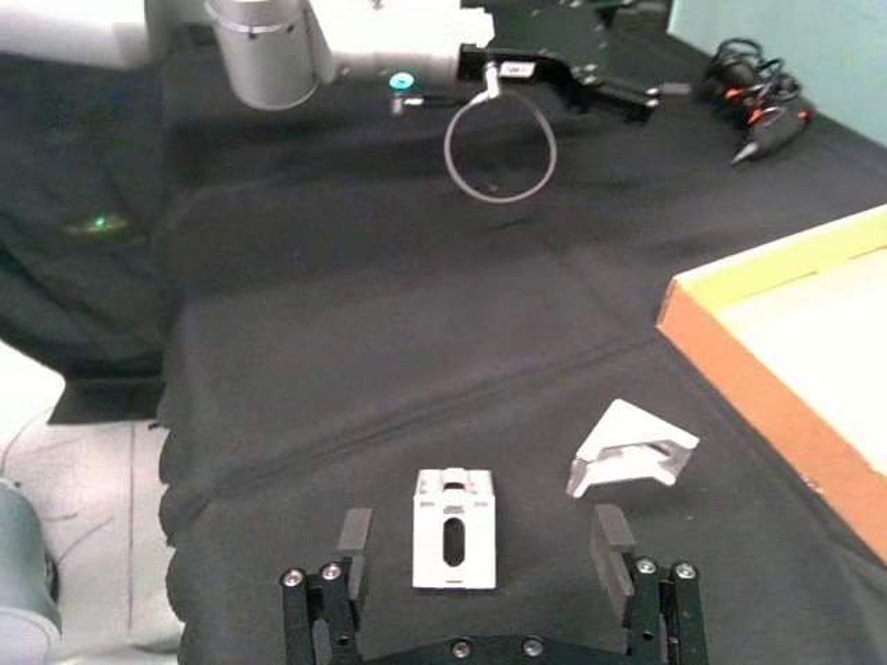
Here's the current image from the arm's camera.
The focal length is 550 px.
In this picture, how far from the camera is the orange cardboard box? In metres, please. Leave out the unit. 0.332
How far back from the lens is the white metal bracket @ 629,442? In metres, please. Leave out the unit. 0.241
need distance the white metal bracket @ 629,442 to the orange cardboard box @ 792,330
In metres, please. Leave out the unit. 0.167
